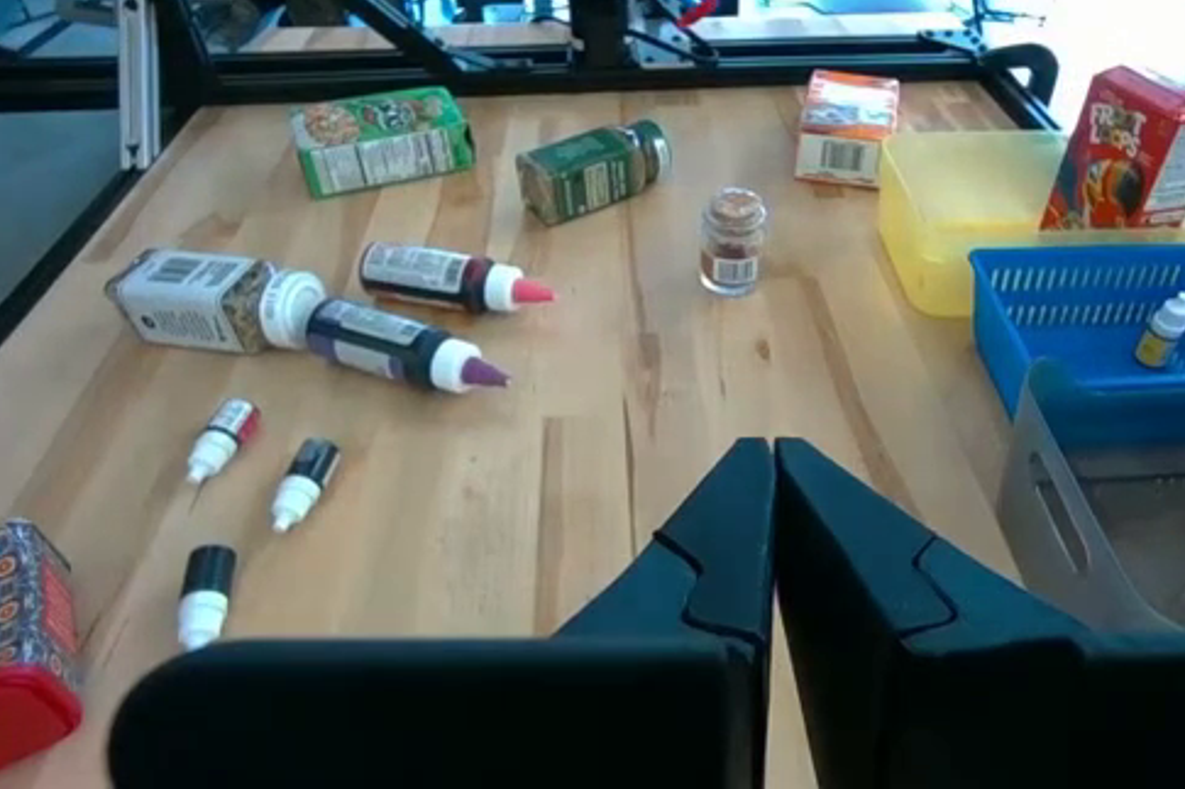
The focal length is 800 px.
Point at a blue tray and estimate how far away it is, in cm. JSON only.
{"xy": [1071, 299], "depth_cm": 47.1}
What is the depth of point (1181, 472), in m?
0.404
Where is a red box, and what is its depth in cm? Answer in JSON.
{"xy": [1152, 128], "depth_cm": 45.4}
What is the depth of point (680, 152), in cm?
65.1
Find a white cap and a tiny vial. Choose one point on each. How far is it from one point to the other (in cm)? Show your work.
White cap: pixel (294, 289), depth ≈ 44.1 cm
Tiny vial: pixel (734, 216), depth ≈ 48.1 cm
Offset in the image plane ≈ 25.1 cm
Depth offset = 48.1 - 44.1 = 4.0 cm
Distance = √(offset in the image plane² + depth offset²) = √(25.1² + 4.0²) = 25.4 cm
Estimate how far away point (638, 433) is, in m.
0.421
